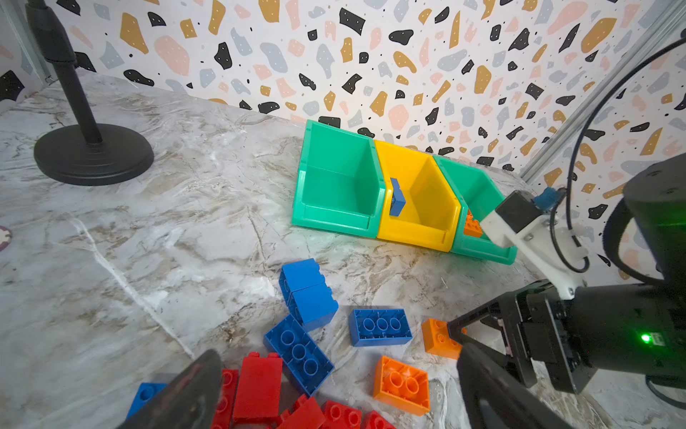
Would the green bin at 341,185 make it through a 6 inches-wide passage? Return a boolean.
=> True
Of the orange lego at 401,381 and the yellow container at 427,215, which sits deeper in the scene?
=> yellow container
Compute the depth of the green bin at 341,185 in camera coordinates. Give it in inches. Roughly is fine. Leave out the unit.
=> 17
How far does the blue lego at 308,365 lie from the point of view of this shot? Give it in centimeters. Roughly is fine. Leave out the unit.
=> 21
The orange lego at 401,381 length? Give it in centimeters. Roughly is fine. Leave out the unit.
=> 5
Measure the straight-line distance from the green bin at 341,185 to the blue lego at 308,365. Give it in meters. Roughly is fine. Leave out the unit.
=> 0.29
